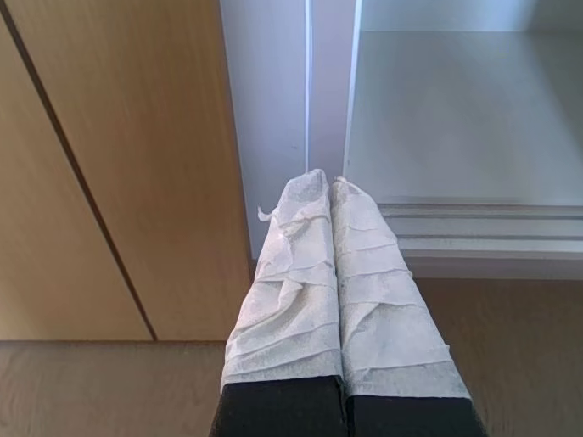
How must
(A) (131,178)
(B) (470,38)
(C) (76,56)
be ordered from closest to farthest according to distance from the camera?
(C) (76,56), (A) (131,178), (B) (470,38)

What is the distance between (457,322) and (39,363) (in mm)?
679

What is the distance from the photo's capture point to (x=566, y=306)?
3.076 feet

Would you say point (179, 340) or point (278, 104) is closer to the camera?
point (278, 104)

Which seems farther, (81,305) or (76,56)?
(81,305)

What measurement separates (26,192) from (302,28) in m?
0.34

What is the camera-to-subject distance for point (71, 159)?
0.54 metres

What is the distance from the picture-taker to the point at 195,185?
57.8cm

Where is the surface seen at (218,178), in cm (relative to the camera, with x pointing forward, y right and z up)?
(57.1, -7.6, 4.1)

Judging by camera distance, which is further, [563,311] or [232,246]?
[563,311]

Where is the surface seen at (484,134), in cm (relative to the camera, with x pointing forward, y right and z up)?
(107.4, 36.9, 16.1)

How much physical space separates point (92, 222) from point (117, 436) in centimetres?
36.8

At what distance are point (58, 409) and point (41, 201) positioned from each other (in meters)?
0.40

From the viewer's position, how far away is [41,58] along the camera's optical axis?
448 mm

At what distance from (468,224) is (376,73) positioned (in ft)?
1.36

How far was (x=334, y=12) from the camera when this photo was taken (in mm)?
570

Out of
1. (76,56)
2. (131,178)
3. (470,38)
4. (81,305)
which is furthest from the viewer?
(470,38)

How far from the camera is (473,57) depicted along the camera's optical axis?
47.96 inches

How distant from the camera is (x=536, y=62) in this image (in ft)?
3.97

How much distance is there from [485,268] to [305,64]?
0.52 metres

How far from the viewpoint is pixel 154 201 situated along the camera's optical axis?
1.955 ft

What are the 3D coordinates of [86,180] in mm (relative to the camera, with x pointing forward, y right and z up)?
(566, -212, 39)

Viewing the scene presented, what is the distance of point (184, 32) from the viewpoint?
43.4 cm
